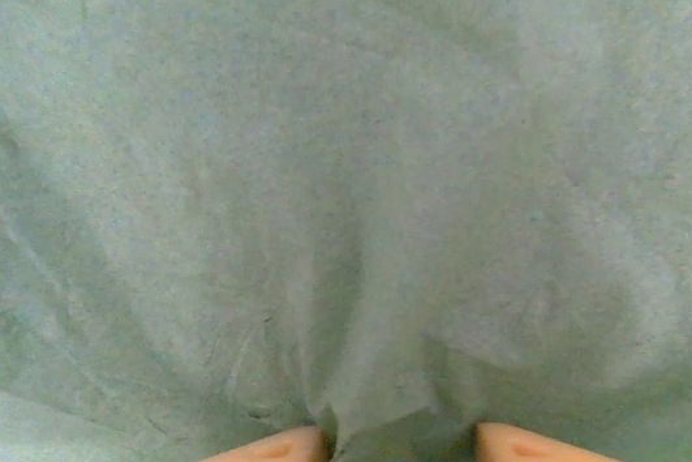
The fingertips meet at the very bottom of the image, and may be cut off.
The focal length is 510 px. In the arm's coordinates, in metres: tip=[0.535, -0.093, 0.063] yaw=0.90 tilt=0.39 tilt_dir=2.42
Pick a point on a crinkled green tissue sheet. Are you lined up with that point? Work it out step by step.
Crinkled green tissue sheet: pixel (392, 197)
Spot straight below the gripper: (399, 453)
Offset right in the image ≈ -0.001 m
Offset up in the image ≈ 0.045 m
Image right, in the arm's axes = (cos(yaw), sin(yaw)) = (cos(0.90), sin(0.90)) = (0.622, 0.783)
Image up, in the arm's axes = (-sin(yaw), cos(yaw)) = (-0.783, 0.622)
Move = offset right * image right + offset up * image up = -0.001 * (0.622, 0.783) + 0.045 * (-0.783, 0.622) = (-0.036, 0.027) m
Goal = tip + move = (0.535, -0.093) + (-0.036, 0.027) = (0.499, -0.066) m
Length of the move = sqrt((-0.036)^2 + 0.027^2) = 0.045 m
Lined up (within 0.02 m)? 0.045 >= 0.02, so no
